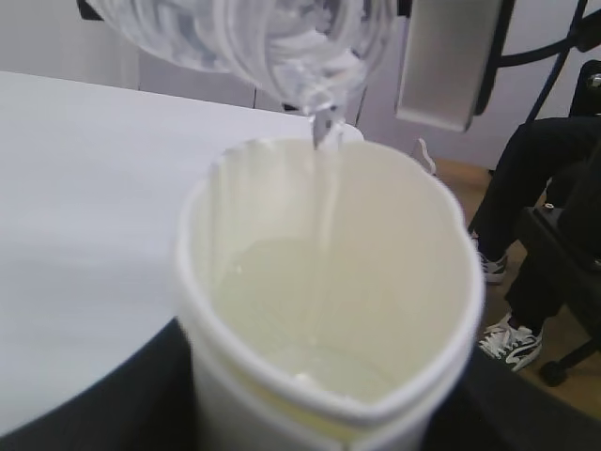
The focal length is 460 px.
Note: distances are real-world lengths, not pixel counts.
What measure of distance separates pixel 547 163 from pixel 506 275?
18.39 inches

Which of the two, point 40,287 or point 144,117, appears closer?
point 40,287

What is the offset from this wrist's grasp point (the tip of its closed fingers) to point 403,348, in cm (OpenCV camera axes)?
(2.3, 0.2, -0.7)

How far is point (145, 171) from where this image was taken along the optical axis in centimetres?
38.5

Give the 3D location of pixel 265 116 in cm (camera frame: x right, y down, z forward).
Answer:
(-4.0, -10.7, 52.5)

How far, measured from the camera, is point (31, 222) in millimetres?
308

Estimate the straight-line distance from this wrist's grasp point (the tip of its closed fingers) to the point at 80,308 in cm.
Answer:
18.6

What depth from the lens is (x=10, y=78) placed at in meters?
0.487

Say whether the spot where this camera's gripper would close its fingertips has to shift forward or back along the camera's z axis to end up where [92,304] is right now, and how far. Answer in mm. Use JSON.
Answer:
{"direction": "forward", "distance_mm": 140}

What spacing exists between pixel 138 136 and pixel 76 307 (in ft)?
0.705

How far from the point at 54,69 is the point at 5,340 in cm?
96.5

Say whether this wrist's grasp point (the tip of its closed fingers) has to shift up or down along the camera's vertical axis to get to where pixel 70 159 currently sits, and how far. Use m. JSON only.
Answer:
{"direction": "up", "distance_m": 0.073}

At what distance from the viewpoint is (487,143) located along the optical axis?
7.001ft

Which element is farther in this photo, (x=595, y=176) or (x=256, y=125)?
(x=256, y=125)

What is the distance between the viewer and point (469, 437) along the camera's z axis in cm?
7.5

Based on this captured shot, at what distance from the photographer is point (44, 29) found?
95.9 centimetres

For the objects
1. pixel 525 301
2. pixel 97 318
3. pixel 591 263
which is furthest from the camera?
pixel 525 301

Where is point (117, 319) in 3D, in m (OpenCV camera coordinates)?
(-0.100, 0.060, 0.255)

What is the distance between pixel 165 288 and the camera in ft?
0.918

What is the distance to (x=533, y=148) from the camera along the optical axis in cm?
117.9

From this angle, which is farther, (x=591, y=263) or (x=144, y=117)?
(x=144, y=117)

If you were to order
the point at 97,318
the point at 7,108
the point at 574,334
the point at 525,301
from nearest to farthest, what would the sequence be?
the point at 97,318 → the point at 7,108 → the point at 525,301 → the point at 574,334

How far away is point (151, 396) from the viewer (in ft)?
0.248

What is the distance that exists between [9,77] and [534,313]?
1.104 metres

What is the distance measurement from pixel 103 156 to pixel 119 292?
165mm

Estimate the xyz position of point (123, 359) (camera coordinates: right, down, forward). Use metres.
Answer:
(-0.090, 0.075, 0.235)

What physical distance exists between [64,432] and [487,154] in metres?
2.307
